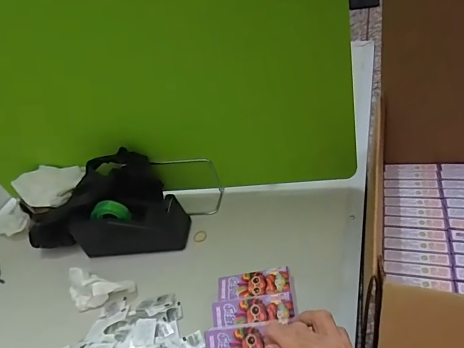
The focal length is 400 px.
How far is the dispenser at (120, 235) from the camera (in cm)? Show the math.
Edge pixels: (69, 231), (191, 221)
Real size ≈ 17.6 cm
Size in pixels = √((191 - 69)² + (231 - 221)²) = 122 px
Depth = focal length · real size / size in pixels = 400 · 17.6 / 122 = 57.7 cm
